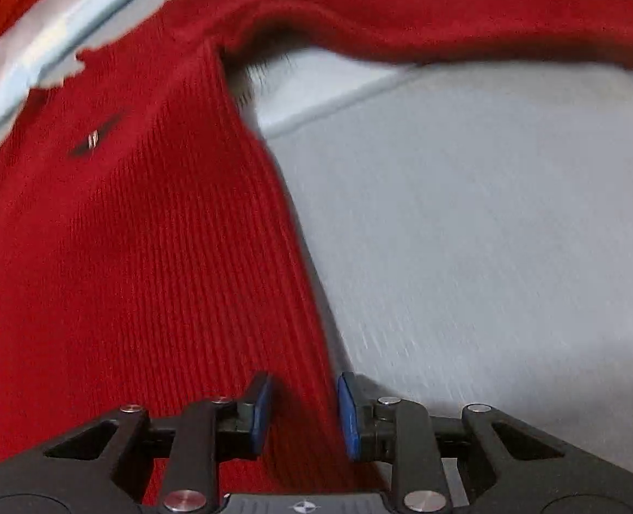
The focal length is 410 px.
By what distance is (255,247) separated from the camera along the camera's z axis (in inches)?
7.17

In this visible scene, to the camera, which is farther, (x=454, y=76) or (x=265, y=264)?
(x=454, y=76)

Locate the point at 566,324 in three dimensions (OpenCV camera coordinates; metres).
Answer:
(0.100, 0.025, 0.139)

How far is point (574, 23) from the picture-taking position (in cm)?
17.0

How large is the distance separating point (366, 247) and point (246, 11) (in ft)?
0.683

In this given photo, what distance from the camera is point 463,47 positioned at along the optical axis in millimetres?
200

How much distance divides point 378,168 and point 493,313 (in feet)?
0.298

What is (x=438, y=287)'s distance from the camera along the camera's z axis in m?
0.166

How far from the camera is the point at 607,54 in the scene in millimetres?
170

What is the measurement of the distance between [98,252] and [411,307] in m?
0.178

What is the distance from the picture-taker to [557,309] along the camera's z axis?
143 mm

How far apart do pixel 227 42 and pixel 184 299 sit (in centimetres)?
20.3

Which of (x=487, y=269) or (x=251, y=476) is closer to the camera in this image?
(x=251, y=476)

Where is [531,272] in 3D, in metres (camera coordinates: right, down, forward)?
(0.089, 0.005, 0.153)

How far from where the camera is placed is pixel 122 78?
331 mm

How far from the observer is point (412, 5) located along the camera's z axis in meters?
0.215

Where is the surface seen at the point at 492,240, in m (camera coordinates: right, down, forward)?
(0.076, -0.008, 0.165)

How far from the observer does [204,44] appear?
26.6 cm

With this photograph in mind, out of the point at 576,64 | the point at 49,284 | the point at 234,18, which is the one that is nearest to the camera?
the point at 576,64

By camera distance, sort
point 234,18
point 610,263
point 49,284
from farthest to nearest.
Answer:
point 234,18
point 49,284
point 610,263

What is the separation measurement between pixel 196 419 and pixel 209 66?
0.798 feet

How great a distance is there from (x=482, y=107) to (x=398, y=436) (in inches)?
6.95

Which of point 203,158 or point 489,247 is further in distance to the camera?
point 203,158
